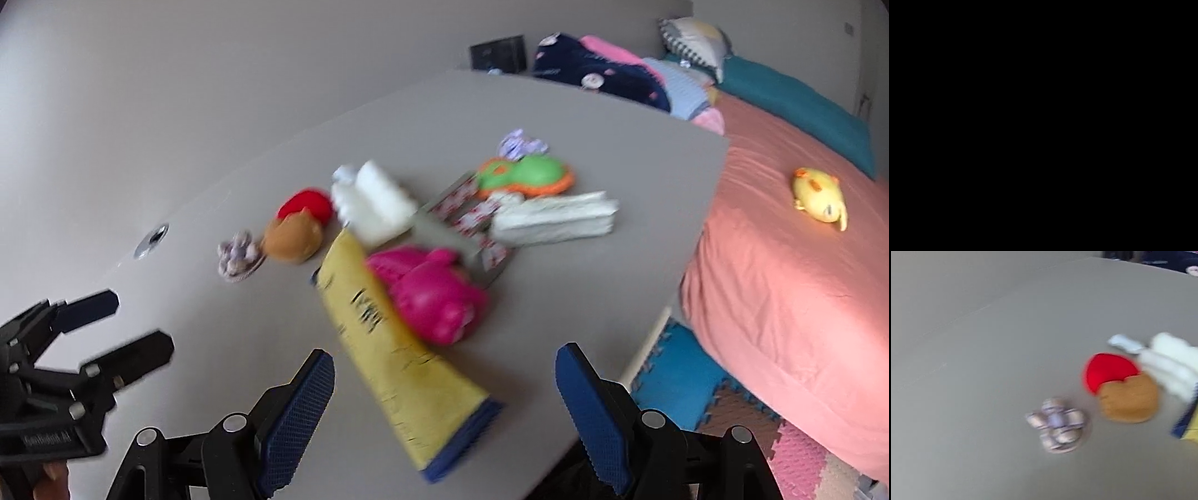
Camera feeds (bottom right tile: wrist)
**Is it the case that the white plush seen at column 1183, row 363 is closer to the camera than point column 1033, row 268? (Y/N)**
Y

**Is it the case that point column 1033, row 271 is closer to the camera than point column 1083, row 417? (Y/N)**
N

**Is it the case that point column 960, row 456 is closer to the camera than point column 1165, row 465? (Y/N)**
N

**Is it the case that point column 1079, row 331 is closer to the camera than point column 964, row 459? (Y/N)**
N

